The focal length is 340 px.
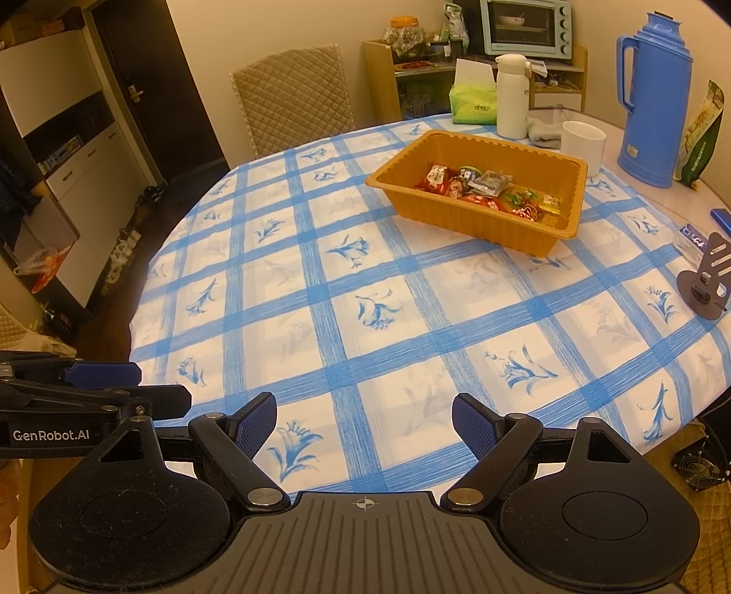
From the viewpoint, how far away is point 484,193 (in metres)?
0.442

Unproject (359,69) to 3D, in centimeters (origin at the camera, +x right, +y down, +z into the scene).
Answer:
(-2.5, -108.8, 122.2)

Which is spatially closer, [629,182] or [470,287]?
[470,287]

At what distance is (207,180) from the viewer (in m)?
2.531

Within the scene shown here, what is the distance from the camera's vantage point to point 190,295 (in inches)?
17.99

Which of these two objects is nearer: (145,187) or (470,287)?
(470,287)

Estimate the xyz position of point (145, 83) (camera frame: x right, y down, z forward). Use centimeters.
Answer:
(-194.8, -206.2, 202.9)

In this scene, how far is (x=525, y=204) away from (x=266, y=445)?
1.487 feet

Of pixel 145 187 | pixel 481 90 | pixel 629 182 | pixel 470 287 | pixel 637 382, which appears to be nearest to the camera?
pixel 637 382

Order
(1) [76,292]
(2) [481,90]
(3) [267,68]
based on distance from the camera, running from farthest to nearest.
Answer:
(1) [76,292] > (3) [267,68] > (2) [481,90]

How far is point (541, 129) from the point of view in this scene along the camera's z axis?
563 millimetres

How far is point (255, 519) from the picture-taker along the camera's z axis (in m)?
0.050

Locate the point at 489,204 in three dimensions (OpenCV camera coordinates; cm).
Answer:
(16.4, -14.6, 41.3)

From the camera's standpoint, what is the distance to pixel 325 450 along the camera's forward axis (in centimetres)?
28.7

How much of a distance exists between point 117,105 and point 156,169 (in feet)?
2.632

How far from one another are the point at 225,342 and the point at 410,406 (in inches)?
9.14

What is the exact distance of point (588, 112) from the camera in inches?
42.72

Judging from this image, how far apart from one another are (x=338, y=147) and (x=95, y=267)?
2113mm

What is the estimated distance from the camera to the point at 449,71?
4.166 ft

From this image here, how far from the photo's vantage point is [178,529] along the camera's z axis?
0.043 meters

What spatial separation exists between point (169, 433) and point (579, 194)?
466mm

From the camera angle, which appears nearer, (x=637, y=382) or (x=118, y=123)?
(x=637, y=382)

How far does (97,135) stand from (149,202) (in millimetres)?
813
